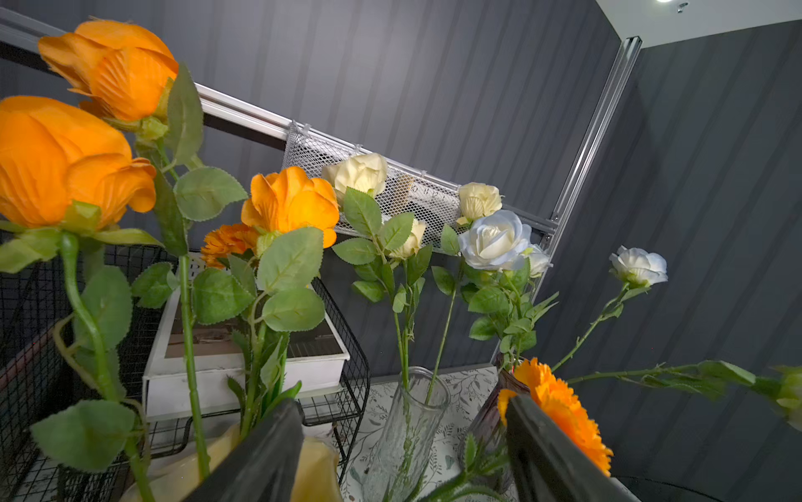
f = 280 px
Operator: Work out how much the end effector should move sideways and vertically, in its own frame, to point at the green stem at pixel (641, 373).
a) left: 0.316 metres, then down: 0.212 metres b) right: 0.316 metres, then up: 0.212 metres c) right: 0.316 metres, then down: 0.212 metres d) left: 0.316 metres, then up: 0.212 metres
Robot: c
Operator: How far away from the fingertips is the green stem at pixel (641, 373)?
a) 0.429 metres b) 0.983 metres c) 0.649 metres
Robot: a
